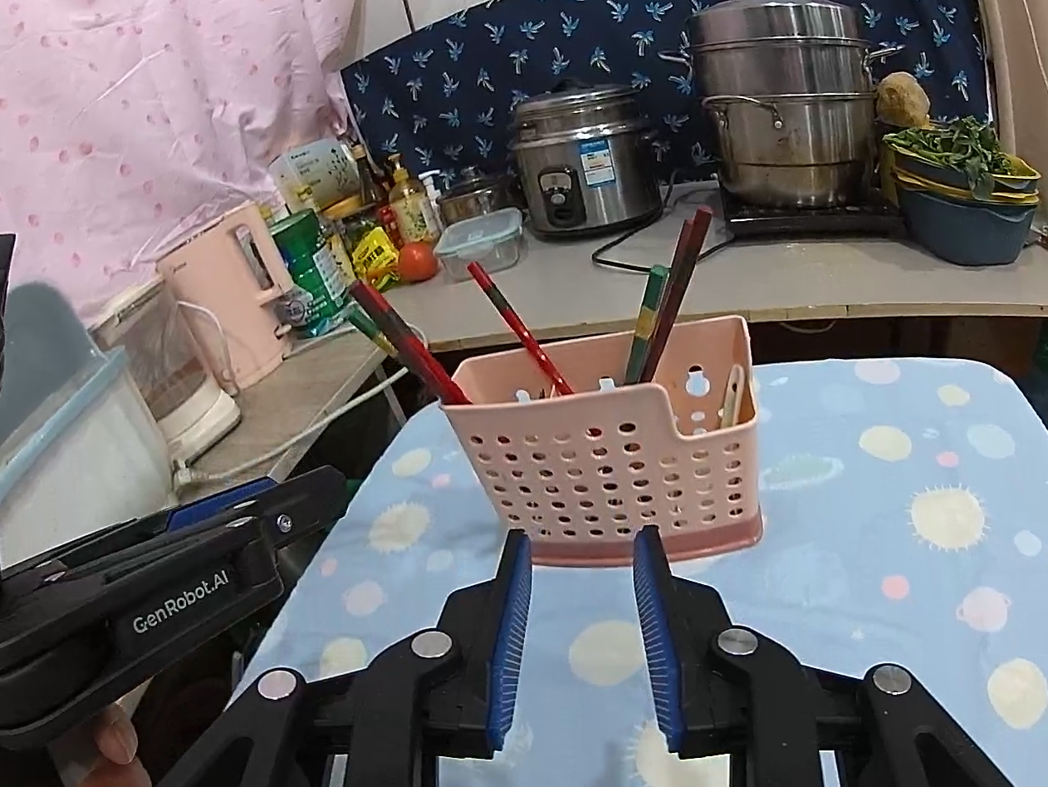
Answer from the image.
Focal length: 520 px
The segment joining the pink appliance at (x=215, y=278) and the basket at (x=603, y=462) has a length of 62 cm.
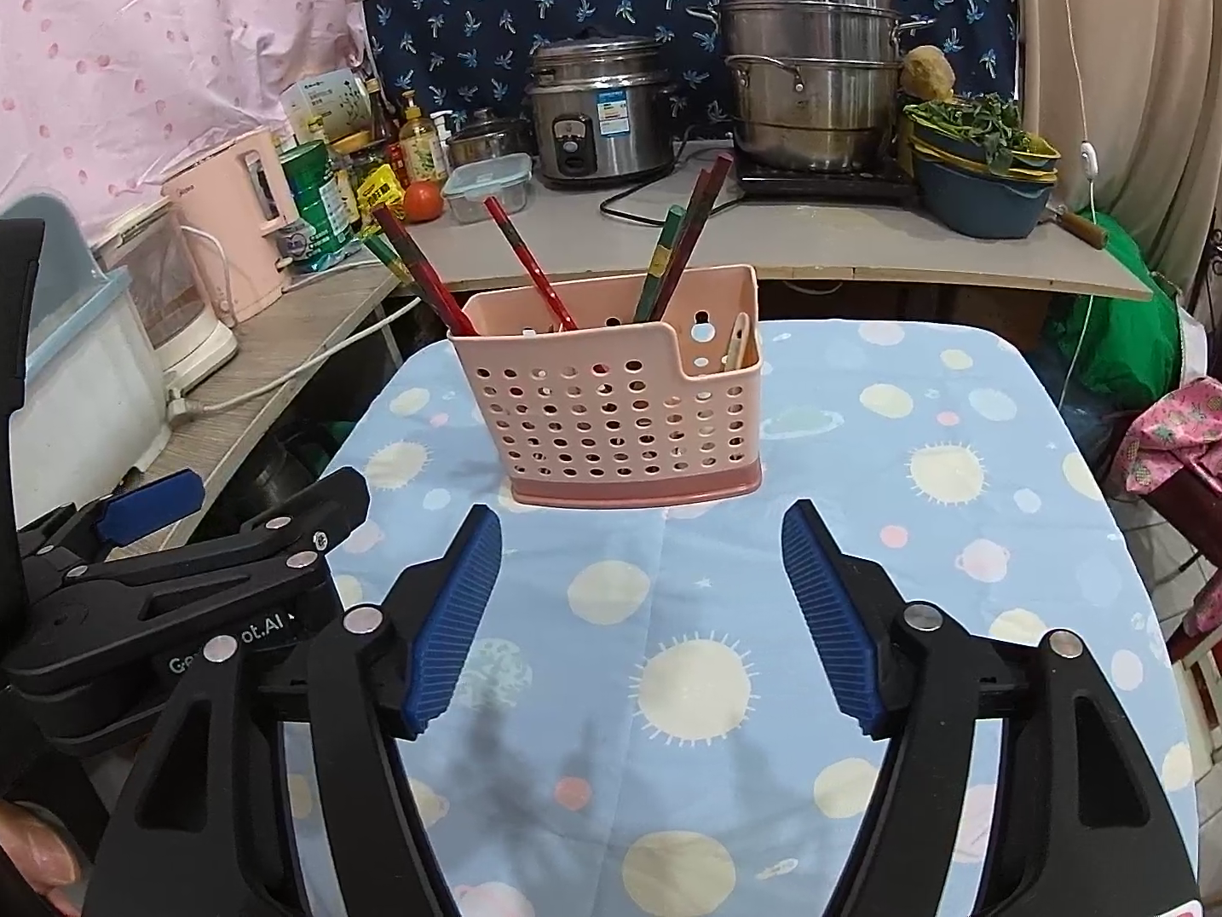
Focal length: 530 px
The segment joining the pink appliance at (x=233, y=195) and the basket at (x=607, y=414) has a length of 63 cm.
